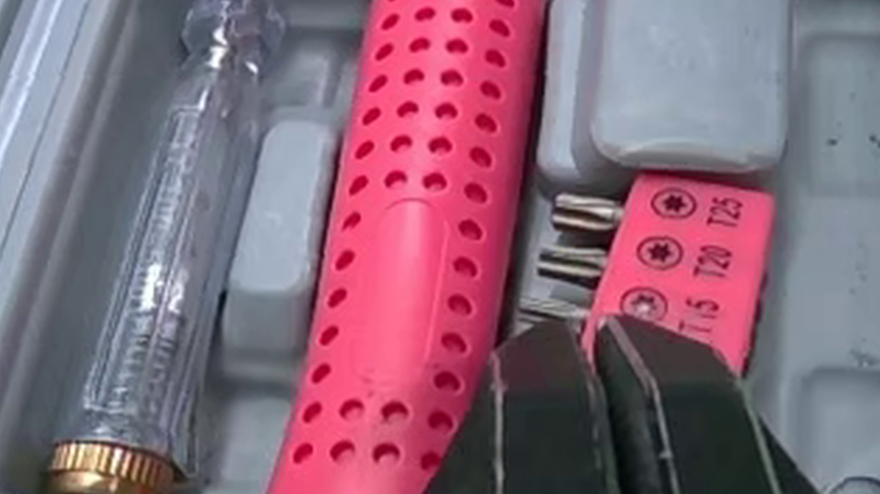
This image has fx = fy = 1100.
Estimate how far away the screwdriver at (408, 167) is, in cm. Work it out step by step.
True size ≈ 2.1 cm
Opposite edges: (341, 152), (518, 192)
Apparent size = √((518 − 341)² + (192 − 152)²) = 181 px
Depth = focal length × true size ÷ apparent size = 1100 × 2.1 ÷ 181 = 12.8 cm
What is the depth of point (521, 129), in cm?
13.0
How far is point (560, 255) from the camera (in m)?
0.12
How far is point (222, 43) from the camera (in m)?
0.14
